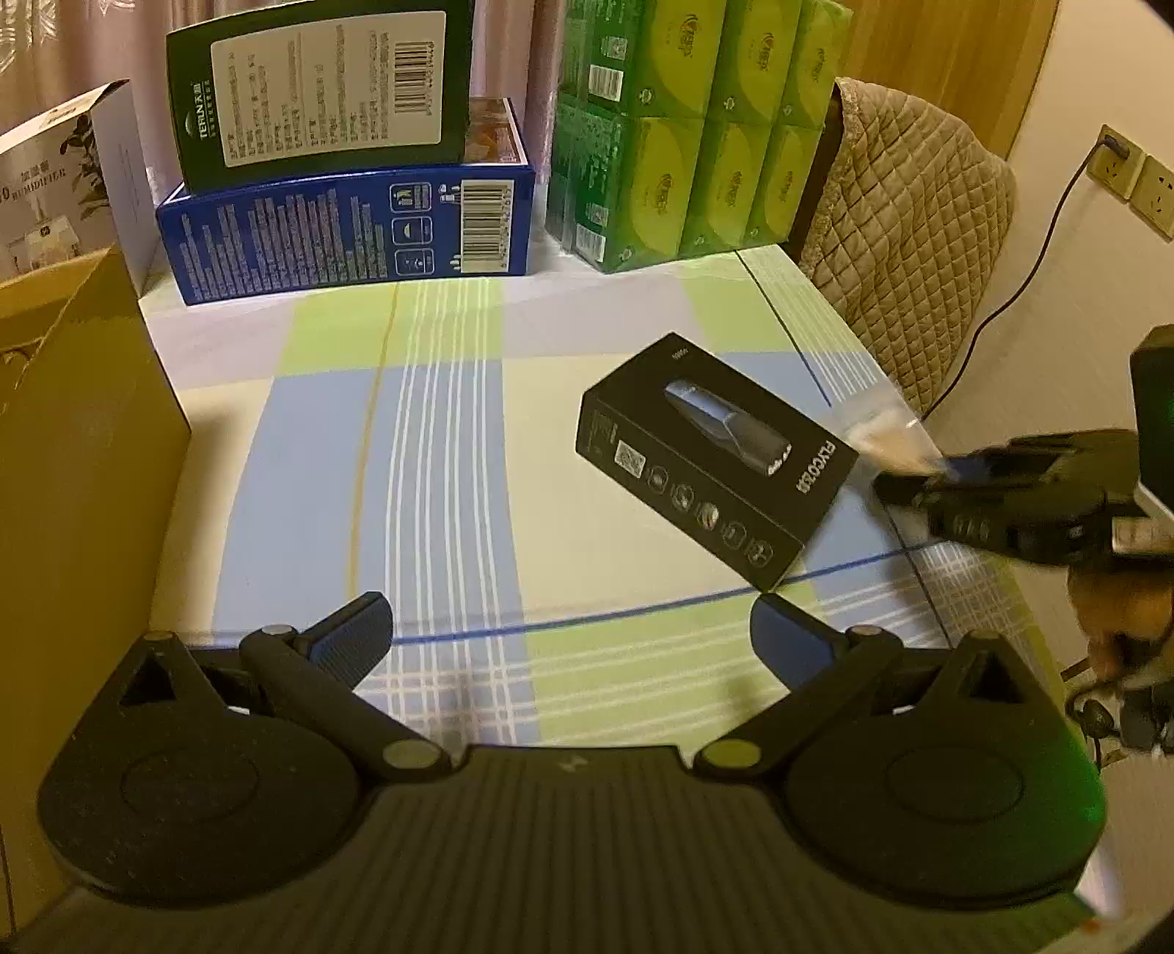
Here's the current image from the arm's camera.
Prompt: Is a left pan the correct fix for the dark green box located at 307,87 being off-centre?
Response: Yes.

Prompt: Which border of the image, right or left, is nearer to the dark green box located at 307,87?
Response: Left.

